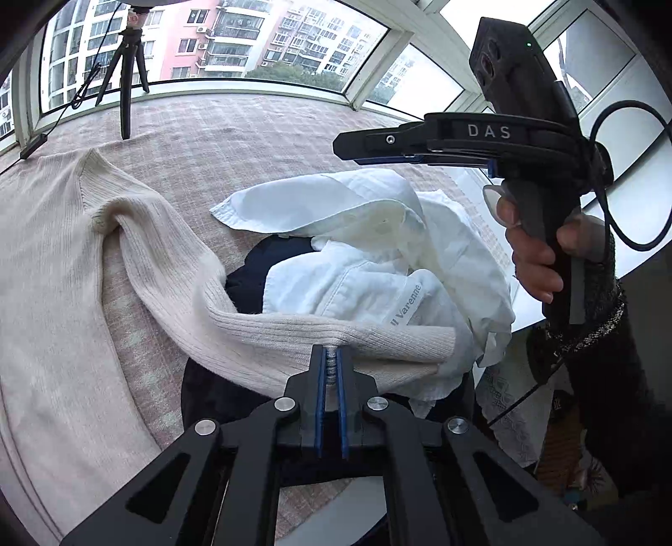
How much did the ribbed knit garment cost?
Can't tell from the photo.
Work out which of the point at (279, 98) and the checked cloth @ (261, 126) is closer to the camera.
The checked cloth @ (261, 126)
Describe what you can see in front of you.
A black gripper is at a beige ribbed knit garment beside a pile of white and dark clothes on a checked cloth, while a hand on the right holds another black gripper marked DAS, with apartment buildings outside the windows.
